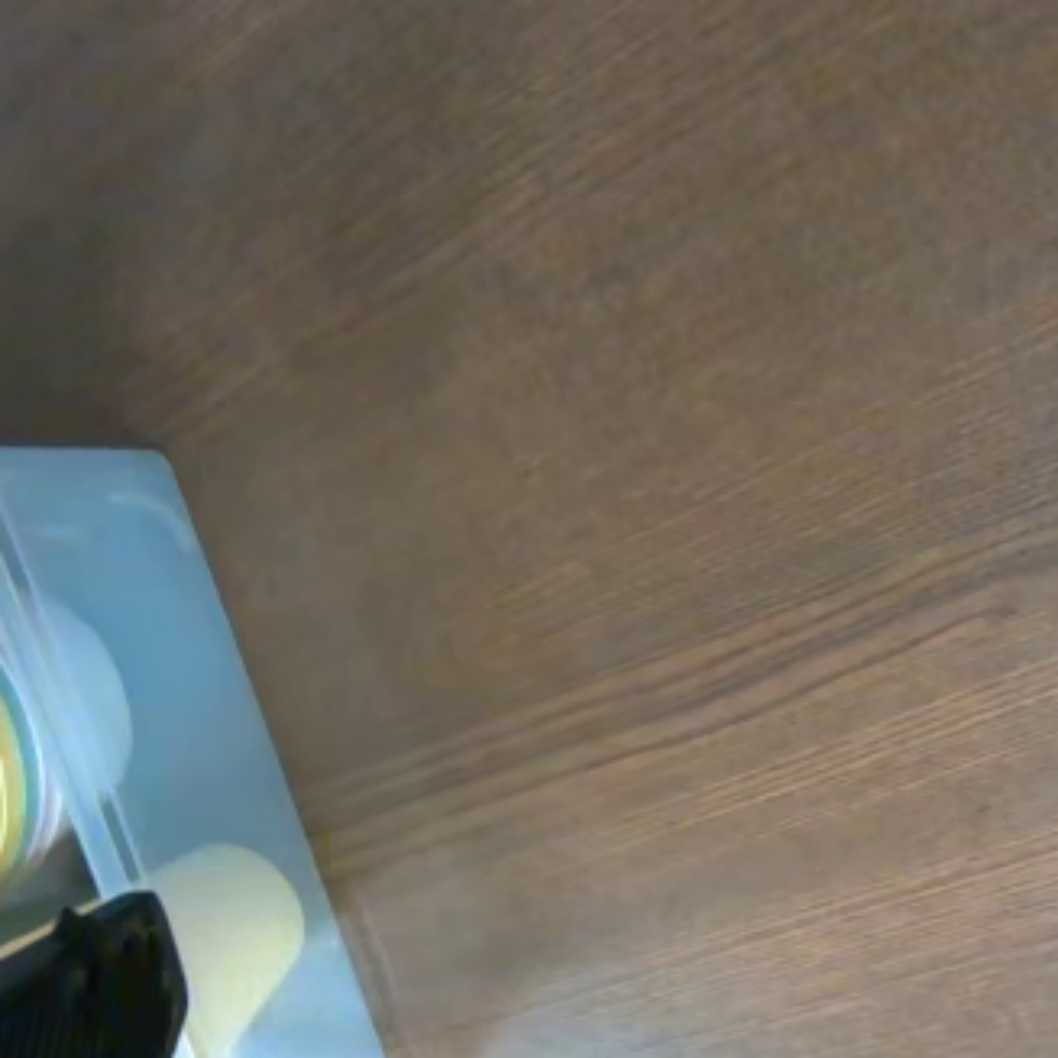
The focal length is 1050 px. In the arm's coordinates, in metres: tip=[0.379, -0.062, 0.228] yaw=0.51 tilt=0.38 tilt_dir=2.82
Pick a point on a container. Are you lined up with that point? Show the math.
Container: pixel (40, 532)
Spot straight below the gripper: (892, 569)
Error right in the picture ≈ -0.245 m
Error up in the picture ≈ 0.011 m
Picture right, in the arm's axes = (cos(yaw), sin(yaw)) = (cos(0.51), sin(0.51)) = (0.873, 0.488)
Picture up, in the arm's axes = (-sin(yaw), cos(yaw)) = (-0.488, 0.873)
Move = error right · picture right + error up · picture up = -0.245 · (0.873, 0.488) + 0.011 · (-0.488, 0.873) = (-0.219, -0.110) m
Target = tip + move = (0.379, -0.062) + (-0.219, -0.110) = (0.160, -0.172) m
Length of the move = √((-0.219)² + (-0.110)²) = 0.245 m
Lined up (within 0.02 m)? 0.245 ≥ 0.02, so no
